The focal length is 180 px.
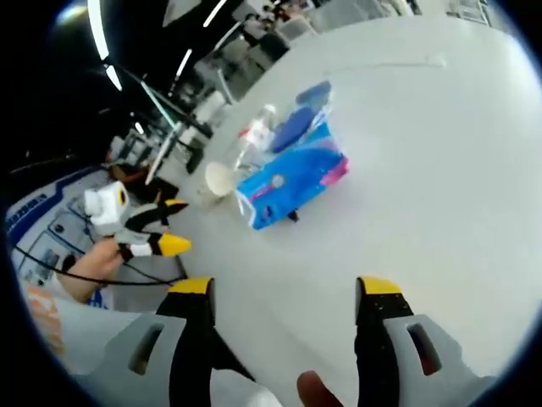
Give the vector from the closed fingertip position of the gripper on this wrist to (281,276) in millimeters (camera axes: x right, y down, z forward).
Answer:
(-10, 34, 65)

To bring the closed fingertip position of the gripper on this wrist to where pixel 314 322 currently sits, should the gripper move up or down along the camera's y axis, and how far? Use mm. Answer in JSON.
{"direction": "down", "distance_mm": 66}

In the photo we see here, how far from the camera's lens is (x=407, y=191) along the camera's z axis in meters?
0.147

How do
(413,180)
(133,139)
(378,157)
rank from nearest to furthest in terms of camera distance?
(413,180) < (378,157) < (133,139)

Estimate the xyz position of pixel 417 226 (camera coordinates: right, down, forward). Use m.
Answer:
(0.124, 0.025, 0.127)

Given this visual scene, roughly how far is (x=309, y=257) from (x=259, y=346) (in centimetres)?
12.9

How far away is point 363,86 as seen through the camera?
25.5 cm

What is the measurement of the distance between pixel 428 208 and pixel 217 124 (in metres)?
1.907

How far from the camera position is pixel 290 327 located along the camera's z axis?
155 mm

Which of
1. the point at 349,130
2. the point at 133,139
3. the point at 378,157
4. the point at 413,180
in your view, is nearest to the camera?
the point at 413,180

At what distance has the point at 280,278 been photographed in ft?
0.631

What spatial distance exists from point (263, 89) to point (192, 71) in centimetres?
408.9

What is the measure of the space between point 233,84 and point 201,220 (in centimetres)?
400.0

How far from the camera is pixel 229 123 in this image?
60.6 centimetres

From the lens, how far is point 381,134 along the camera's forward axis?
194 millimetres

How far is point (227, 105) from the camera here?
1711 millimetres

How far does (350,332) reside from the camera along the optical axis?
0.391ft

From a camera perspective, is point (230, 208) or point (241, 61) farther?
point (241, 61)

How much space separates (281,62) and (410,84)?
70.4 centimetres

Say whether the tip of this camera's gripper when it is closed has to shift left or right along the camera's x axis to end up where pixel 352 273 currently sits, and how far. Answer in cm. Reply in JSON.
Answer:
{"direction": "right", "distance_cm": 5.6}

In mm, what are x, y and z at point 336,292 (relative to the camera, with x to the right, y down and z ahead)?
(53, 88, 148)

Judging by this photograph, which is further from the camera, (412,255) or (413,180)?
(413,180)

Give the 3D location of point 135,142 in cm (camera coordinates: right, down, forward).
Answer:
(-305.1, -120.1, 273.3)

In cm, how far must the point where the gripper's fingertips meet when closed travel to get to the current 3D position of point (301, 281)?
5.9

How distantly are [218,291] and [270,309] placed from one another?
112 mm

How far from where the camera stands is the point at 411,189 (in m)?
0.145

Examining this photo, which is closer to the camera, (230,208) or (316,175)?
(316,175)
